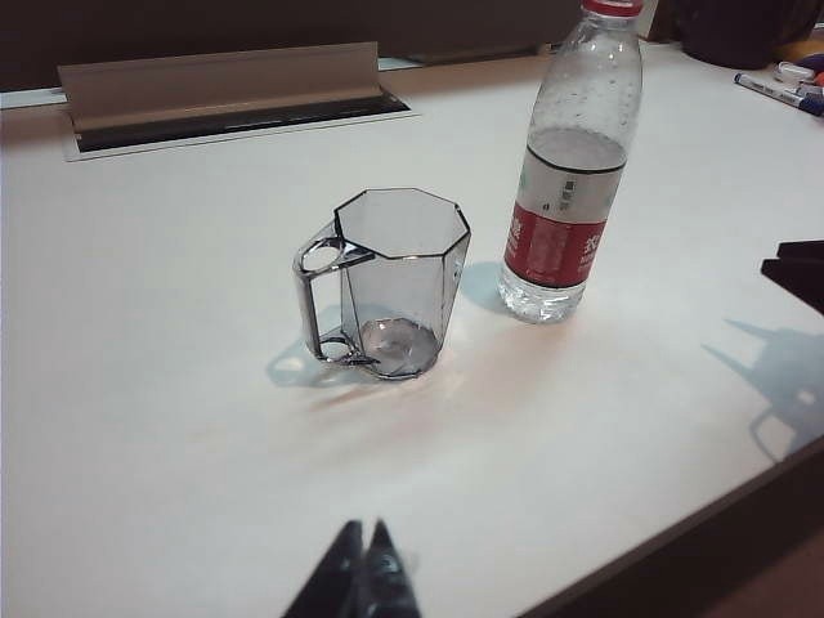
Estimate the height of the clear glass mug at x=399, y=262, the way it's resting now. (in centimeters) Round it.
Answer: 11 centimetres
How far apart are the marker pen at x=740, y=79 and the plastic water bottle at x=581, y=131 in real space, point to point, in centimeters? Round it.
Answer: 77 centimetres
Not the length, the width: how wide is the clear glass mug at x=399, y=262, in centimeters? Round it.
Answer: 10 centimetres
